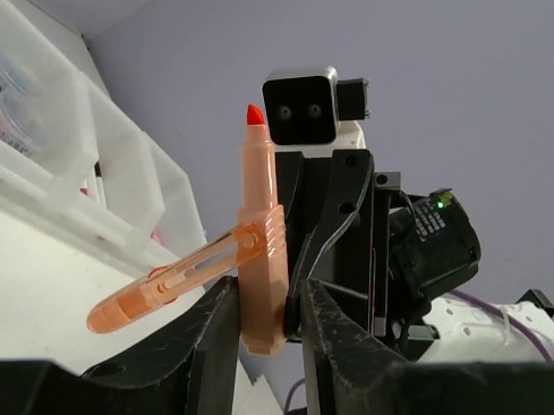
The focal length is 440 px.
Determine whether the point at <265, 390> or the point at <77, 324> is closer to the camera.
The point at <77, 324>
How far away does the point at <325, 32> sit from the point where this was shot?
81.7 cm
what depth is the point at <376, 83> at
79.3 cm
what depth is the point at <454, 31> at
77.2 cm
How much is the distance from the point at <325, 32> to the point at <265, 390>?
65.6 cm
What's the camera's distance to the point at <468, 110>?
75.9 cm
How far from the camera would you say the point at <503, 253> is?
73.5 cm
